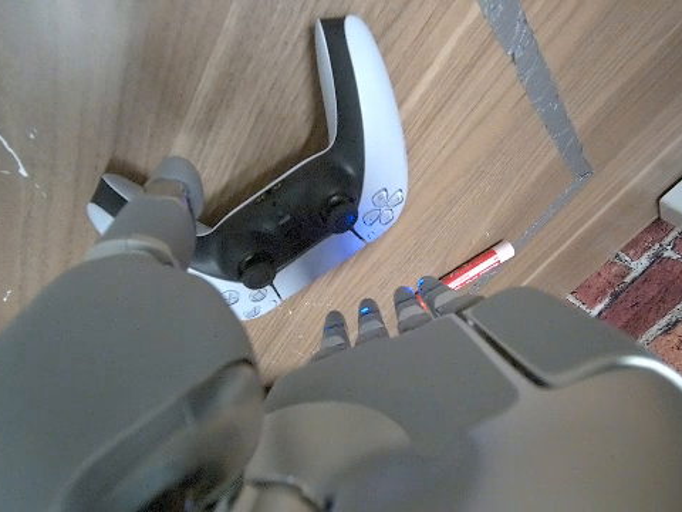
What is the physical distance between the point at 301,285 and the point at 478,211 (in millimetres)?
191

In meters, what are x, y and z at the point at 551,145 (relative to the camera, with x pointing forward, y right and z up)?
(0.281, 0.184, 0.088)

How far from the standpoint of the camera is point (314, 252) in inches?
7.22

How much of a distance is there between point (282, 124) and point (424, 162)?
4.35 inches

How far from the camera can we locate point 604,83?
259 mm

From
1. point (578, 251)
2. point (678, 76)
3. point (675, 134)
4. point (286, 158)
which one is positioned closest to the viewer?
point (286, 158)

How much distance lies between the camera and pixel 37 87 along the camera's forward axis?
13.0cm

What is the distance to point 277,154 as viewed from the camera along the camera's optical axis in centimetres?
18.7

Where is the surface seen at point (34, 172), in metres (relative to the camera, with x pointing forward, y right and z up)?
(0.146, -0.143, 0.036)

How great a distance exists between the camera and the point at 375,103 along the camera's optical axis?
145 millimetres

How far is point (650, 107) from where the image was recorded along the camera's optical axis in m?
0.30

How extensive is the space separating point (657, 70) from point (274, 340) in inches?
15.62

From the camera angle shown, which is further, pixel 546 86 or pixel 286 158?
pixel 546 86

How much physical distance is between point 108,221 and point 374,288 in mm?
221

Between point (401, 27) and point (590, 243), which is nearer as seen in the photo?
point (401, 27)

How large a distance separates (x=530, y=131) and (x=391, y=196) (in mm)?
161

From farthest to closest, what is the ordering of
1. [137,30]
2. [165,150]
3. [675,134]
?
1. [675,134]
2. [165,150]
3. [137,30]

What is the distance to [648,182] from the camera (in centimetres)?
40.3

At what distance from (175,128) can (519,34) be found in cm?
21.0

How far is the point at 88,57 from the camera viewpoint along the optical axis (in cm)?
13.1

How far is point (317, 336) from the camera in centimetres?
32.3

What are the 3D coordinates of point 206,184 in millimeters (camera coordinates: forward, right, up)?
(182, -77, 38)

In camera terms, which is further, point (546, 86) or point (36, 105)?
point (546, 86)
